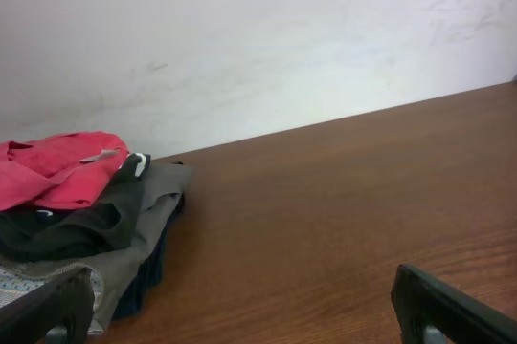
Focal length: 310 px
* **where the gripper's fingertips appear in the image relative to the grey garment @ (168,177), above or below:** below
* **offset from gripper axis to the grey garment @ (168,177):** left: 98 mm, down: 111 mm
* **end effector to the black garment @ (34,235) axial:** 162 mm
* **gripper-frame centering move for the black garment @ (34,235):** left: 197 mm, down: 108 mm
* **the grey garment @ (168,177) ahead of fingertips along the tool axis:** 288 mm
